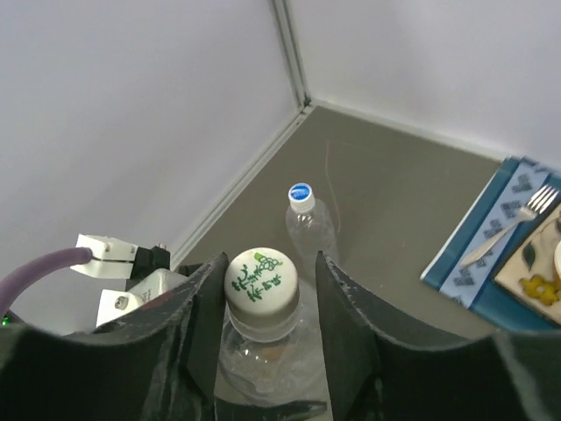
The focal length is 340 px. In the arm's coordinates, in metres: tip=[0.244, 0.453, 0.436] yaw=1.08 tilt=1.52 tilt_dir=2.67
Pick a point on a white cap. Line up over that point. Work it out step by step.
White cap: at (261, 291)
Where the gripper would land: (271, 260)
Offset right in the picture ~ 0.001 m
Offset up in the picture ~ -0.020 m
Picture right, in the arm's axes = (cos(yaw), sin(yaw)) = (cos(1.08), sin(1.08)) = (0.471, 0.882)
Picture up, in the arm's axes = (-sin(yaw), cos(yaw)) = (-0.882, 0.471)
Move = offset right * picture right + offset up * picture up = 0.001 * (0.471, 0.882) + (-0.020) * (-0.882, 0.471) = (0.018, -0.009) m
Goal = tip + move = (0.244, 0.453) + (0.018, -0.009) = (0.262, 0.444) m
Distance to move = sqrt(0.018**2 + (-0.009)**2) = 0.02012 m
Lined up already (within 0.02 m)? 0.02012 >= 0.02, so no
